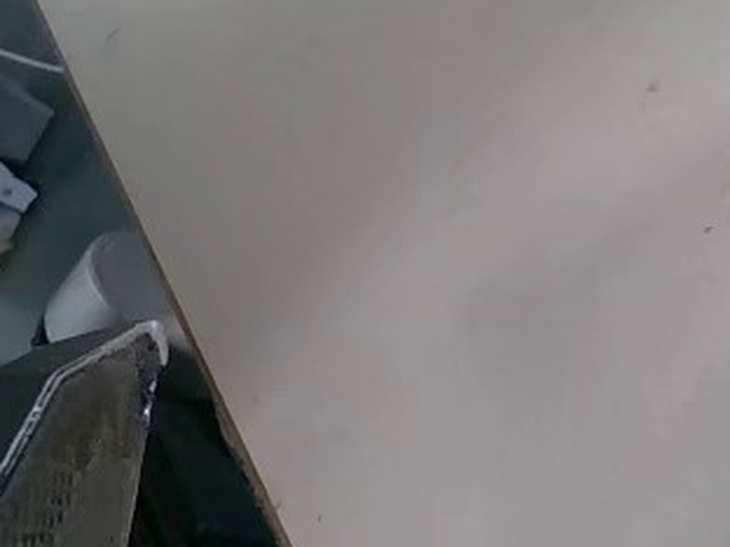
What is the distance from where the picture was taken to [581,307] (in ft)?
0.520

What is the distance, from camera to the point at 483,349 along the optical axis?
0.548 feet

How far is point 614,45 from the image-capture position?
6.82 inches

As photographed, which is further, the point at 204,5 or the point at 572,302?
the point at 204,5

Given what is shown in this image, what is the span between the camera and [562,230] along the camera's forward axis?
166mm

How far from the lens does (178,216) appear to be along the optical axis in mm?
223

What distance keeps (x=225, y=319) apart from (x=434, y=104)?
0.065 m

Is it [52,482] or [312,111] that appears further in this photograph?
[312,111]

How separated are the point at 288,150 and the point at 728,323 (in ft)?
0.361

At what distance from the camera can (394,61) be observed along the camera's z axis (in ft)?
0.672

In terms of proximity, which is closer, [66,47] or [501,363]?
[501,363]

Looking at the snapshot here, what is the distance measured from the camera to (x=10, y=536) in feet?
0.220

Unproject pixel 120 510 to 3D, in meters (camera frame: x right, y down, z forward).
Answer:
(-0.024, 0.023, 0.090)

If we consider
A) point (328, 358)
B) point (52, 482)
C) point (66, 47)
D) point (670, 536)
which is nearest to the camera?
point (52, 482)

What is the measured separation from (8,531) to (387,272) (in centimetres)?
12.4

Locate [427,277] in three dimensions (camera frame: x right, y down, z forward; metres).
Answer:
(0.012, 0.001, 0.180)

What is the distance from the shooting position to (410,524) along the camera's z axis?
162mm

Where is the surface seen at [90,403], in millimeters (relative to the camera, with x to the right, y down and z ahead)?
(-25, 12, 84)

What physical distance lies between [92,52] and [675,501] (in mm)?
205

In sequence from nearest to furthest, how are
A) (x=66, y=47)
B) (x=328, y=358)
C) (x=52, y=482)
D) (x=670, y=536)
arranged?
(x=52, y=482), (x=670, y=536), (x=328, y=358), (x=66, y=47)

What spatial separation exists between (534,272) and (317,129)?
2.73 inches

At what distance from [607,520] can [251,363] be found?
0.273 ft

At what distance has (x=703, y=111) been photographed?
158 millimetres
